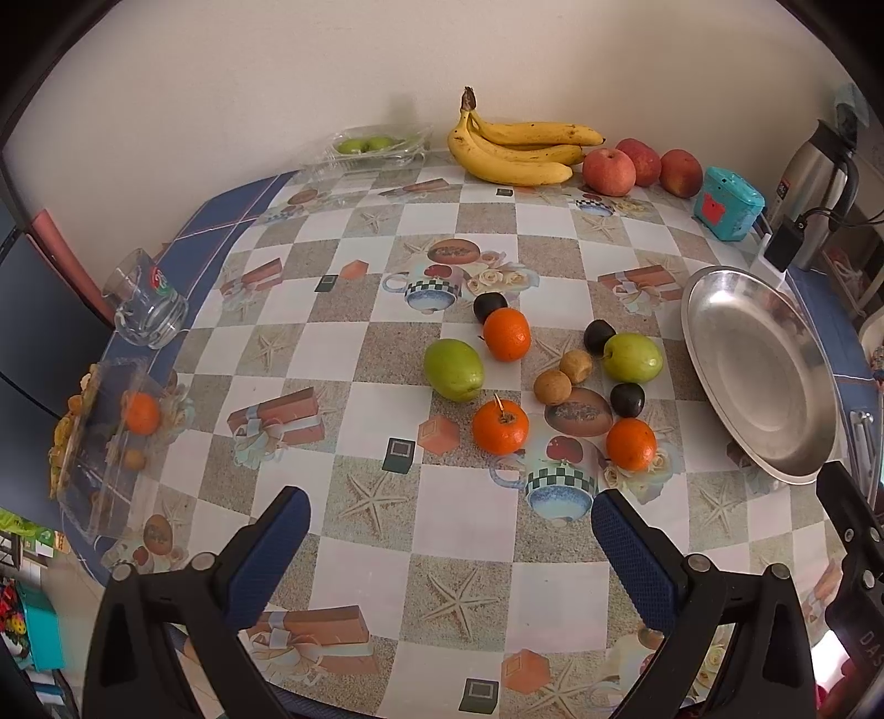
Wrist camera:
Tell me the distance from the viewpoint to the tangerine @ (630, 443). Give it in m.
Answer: 0.196 metres
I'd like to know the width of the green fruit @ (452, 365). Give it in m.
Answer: 0.041 metres
